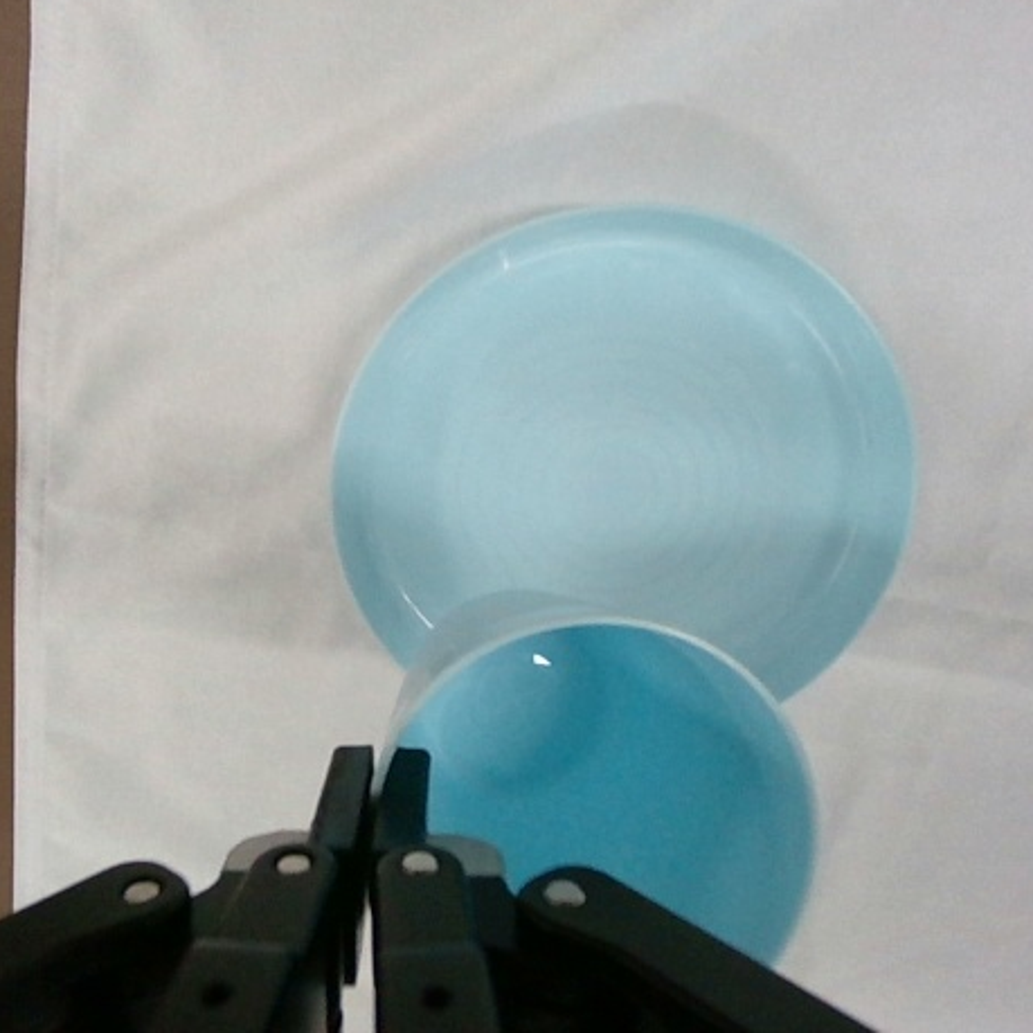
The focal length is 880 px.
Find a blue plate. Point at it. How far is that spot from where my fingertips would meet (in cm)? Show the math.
Where the fingertips would meet: pixel (377, 832), depth ≈ 16.4 cm
Blue plate: pixel (633, 412), depth ≈ 28.5 cm
Forward = object depth - fingertip depth = 28.5 - 16.4 = 12.1 cm
Right of the fingertips ≈ 7.6 cm
Down from the fingertips ≈ -9.1 cm
Distance = √(forward² + right² + down²) = √(12.1² + 7.6² + (-9.1)²) = 16.9 cm
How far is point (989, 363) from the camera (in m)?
0.28
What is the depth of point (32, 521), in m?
0.32
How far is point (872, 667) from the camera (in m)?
0.31
